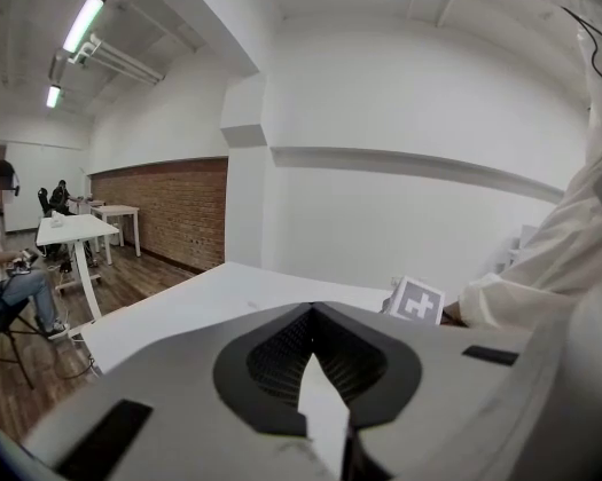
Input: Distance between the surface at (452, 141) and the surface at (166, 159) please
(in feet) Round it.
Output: 9 ft
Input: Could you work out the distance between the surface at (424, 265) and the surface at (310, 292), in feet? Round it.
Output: 4 ft
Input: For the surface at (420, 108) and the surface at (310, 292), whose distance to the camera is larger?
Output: The surface at (420, 108)
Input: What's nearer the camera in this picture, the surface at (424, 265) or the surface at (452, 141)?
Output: The surface at (452, 141)
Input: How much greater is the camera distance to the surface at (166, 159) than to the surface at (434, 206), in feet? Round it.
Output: 1 ft
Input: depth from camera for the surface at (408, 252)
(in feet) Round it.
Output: 4 ft
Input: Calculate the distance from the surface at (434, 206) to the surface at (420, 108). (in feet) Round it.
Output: 3 ft
